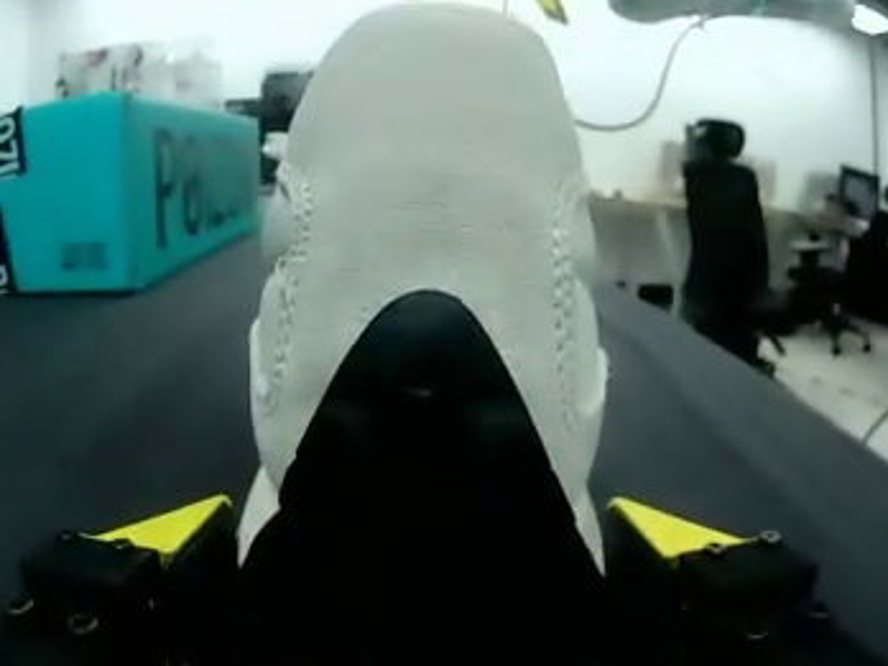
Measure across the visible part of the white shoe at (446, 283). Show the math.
Real span ≈ 5.1 cm
Edges: (268, 278), (587, 287)
Span in the image = √((587 − 268)² + (287 − 278)²) = 319 px
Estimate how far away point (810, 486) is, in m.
0.149
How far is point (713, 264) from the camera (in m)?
1.802
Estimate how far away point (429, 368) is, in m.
0.066
